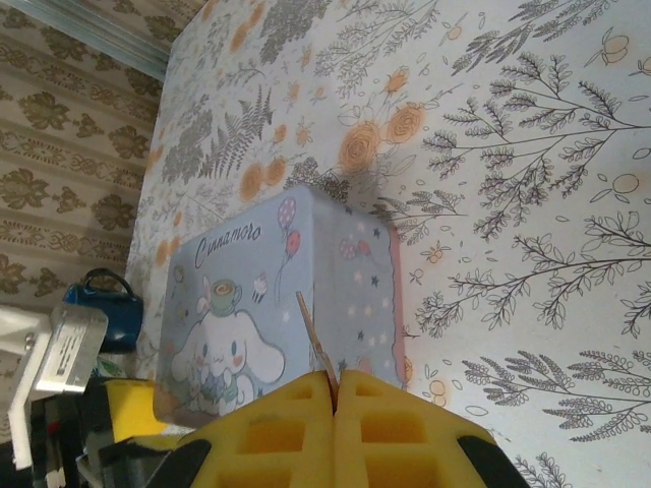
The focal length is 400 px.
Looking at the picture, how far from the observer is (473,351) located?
201mm

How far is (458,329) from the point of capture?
20.9 cm

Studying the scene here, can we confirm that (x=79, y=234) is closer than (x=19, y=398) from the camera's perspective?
No

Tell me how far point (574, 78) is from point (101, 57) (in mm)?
820

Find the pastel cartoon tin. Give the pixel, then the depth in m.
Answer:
(276, 295), 0.203 m

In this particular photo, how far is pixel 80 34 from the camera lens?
2.327 ft

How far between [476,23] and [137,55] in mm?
736

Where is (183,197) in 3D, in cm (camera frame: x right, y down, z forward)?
(-19.4, -6.1, 53.0)

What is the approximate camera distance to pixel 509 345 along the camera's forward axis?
0.188 meters

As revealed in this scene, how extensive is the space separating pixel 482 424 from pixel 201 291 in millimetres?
183

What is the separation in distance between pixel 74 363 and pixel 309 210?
0.481ft

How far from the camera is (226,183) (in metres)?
0.447

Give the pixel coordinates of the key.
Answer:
[313,337]

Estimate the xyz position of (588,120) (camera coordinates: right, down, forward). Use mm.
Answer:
(123, -58, 186)

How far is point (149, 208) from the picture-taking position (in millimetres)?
624

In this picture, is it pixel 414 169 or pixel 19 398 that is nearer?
pixel 19 398

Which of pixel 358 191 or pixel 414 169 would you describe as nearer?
pixel 414 169

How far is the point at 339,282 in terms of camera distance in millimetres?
200

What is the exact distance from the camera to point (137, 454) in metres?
0.183
